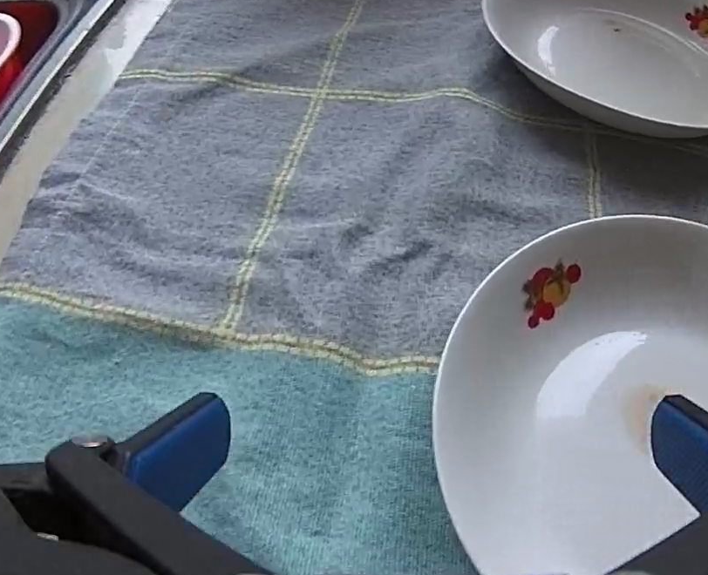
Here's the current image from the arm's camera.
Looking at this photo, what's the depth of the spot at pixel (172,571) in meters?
It's 0.068 meters away.
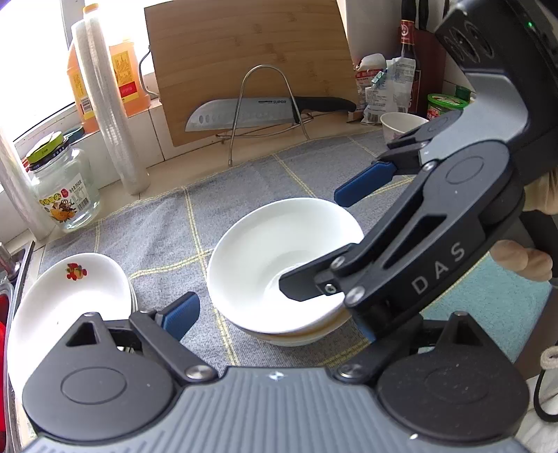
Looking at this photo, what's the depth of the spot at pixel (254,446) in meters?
It's 0.035 meters away.
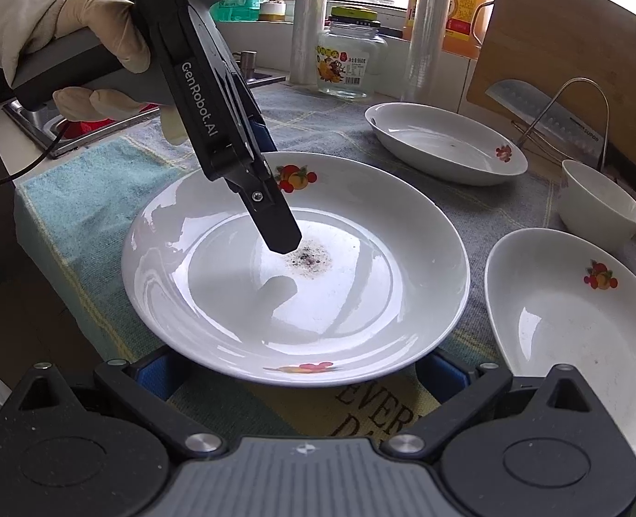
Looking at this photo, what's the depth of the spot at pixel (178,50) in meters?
It's 0.114 meters away.
